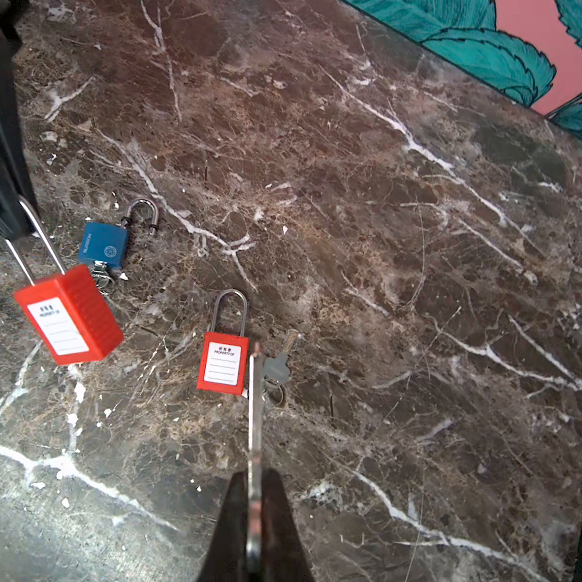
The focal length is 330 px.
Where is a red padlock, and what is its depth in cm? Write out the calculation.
Position in the image: (221, 377)
Opposite edges: (204, 337), (248, 344)
Apparent size = √((248 - 204)² + (344 - 337)²) = 45 px
Physical size ≈ 3.8 cm
Distance = focal length × physical size / apparent size = 330 × 3.8 / 45 = 27.9 cm
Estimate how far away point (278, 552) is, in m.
0.065
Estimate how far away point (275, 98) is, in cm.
38.1
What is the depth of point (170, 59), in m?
0.377
